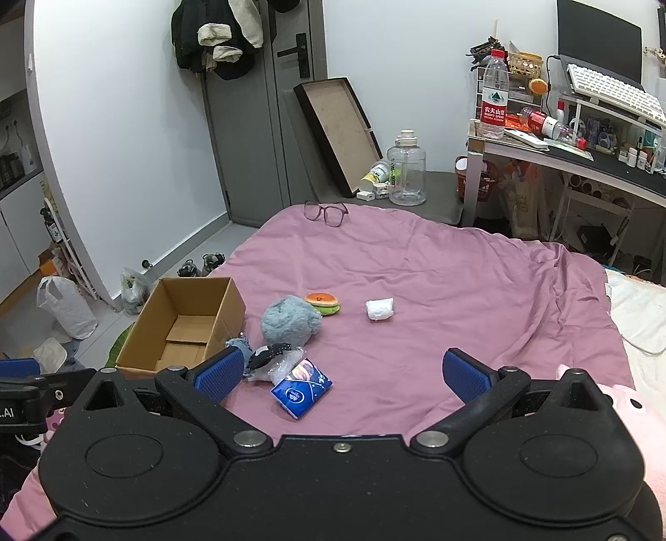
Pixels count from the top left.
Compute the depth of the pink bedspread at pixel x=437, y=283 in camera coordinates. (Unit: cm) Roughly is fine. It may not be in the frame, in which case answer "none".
59
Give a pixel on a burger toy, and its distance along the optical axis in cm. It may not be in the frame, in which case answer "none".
x=323, y=303, 53 cm
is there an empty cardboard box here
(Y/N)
Y
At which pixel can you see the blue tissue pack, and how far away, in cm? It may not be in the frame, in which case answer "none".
x=302, y=387, 40 cm
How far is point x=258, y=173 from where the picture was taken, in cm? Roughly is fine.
160
